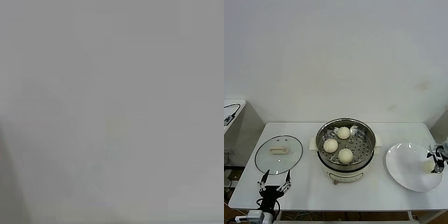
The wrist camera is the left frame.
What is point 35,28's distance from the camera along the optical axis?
0.73m

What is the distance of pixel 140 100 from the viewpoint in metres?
0.70

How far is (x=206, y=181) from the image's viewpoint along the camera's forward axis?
2.276 ft

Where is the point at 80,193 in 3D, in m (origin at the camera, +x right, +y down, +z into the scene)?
(-0.053, 0.139, 0.745)

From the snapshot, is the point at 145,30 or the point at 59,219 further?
the point at 59,219

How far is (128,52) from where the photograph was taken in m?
0.70

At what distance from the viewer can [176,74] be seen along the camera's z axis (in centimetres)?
68.6

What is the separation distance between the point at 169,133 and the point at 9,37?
29.9 cm

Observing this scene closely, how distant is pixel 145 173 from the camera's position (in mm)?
716

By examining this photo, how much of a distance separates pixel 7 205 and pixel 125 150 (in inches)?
9.16

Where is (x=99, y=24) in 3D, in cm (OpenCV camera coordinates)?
(-1.6, -13.7, 70.4)

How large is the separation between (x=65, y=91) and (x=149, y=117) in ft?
0.47

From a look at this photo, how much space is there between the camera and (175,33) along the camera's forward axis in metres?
0.68

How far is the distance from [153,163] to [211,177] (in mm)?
101

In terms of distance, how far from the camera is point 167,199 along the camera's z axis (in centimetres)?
71.2

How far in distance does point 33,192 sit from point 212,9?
42.6 cm

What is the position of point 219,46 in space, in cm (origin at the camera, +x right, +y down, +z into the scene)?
(16.9, -10.3, 66.7)

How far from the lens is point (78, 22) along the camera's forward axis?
2.333ft

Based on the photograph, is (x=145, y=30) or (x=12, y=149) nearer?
(x=145, y=30)

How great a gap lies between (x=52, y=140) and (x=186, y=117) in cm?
22.7
